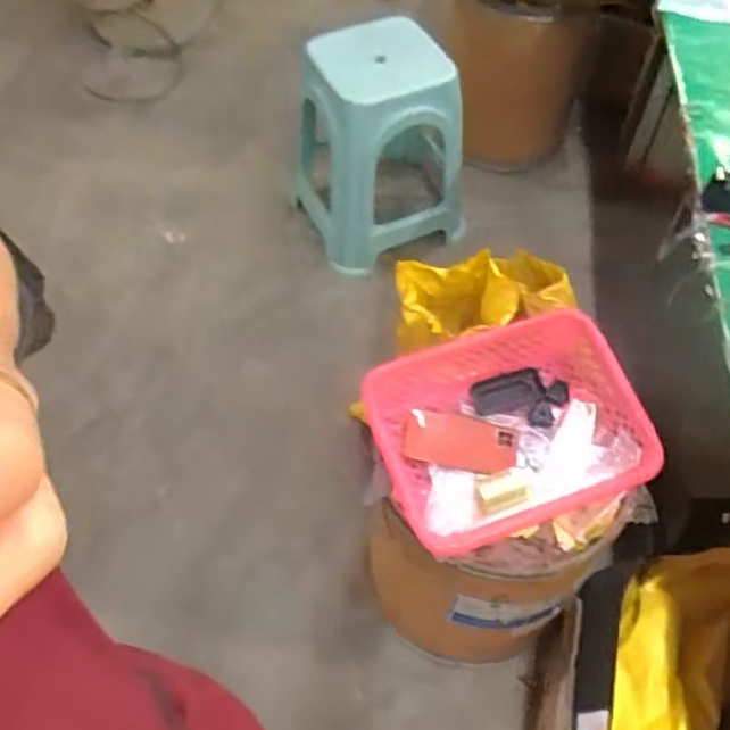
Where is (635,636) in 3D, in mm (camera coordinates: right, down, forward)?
(377, 379, 1019)

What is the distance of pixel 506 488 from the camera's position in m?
0.968

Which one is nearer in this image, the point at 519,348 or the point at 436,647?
the point at 519,348

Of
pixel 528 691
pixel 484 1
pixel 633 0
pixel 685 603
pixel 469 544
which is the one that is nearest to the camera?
pixel 469 544

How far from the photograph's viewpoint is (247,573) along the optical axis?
4.686 feet

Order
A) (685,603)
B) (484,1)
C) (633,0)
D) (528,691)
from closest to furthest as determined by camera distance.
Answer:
(685,603) < (528,691) < (633,0) < (484,1)

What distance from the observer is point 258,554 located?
4.770 feet

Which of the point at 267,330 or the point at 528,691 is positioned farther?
the point at 267,330

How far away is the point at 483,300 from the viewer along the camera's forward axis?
1292mm

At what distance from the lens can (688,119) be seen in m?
1.107

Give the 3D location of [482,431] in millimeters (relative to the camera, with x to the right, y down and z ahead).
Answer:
(166, 94, 1027)

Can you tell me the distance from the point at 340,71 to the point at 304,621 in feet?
3.615

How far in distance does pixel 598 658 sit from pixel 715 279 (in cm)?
55.7

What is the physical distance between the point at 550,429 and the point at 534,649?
0.394 meters

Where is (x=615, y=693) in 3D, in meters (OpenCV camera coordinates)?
(0.343, 0.448, 0.997)

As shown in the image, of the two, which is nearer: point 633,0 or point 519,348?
point 519,348

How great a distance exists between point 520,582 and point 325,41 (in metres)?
1.162

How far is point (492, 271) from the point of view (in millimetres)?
1270

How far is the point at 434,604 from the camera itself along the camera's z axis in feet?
4.240

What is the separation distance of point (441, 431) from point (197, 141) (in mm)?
1302

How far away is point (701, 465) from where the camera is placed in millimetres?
1462

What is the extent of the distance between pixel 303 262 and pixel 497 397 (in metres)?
0.810

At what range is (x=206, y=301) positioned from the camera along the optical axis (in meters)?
1.684
